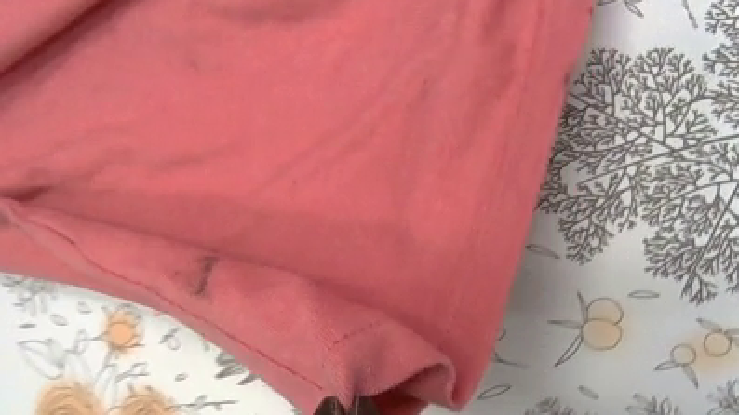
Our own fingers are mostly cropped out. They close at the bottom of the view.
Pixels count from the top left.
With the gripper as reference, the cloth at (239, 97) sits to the left.
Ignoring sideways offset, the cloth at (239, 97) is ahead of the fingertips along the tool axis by 13.5 cm.
